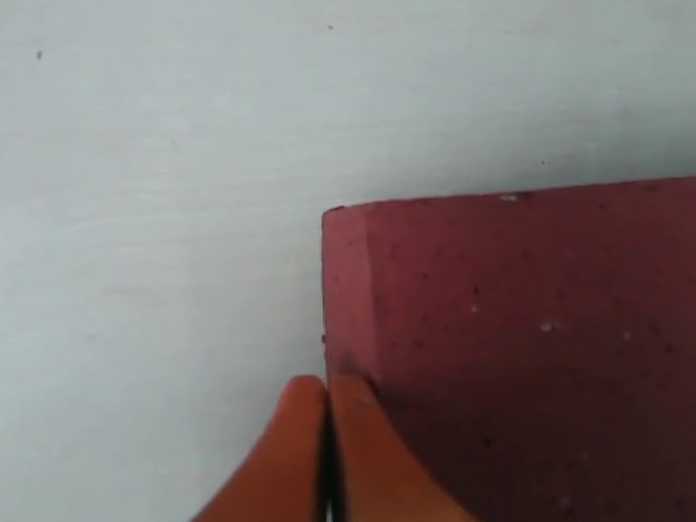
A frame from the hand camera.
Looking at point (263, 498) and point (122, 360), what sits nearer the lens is point (263, 498).
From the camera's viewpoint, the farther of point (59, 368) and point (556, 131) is point (556, 131).
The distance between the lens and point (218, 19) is 0.172 m.
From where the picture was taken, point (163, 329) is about 0.172 m away.
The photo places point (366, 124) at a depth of 0.184 m.
